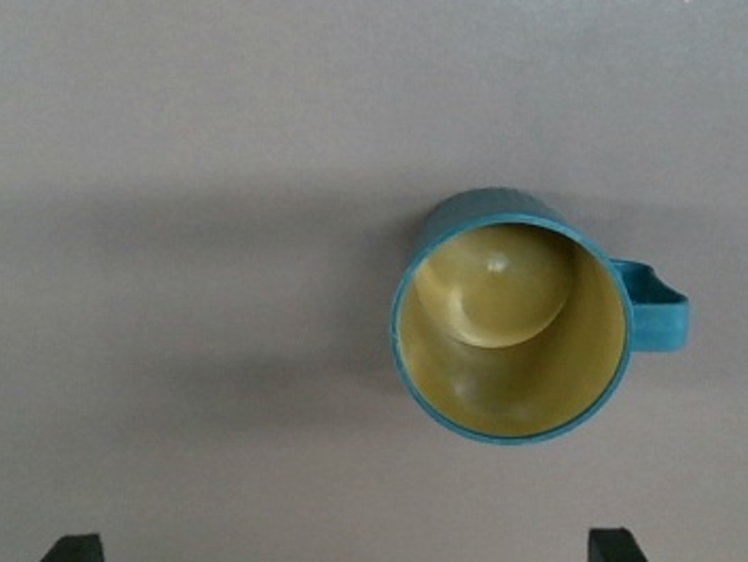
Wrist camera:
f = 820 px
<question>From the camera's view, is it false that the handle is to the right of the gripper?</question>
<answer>no</answer>
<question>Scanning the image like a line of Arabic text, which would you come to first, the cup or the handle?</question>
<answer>the handle</answer>
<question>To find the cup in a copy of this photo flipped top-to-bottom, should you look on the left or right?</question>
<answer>right</answer>
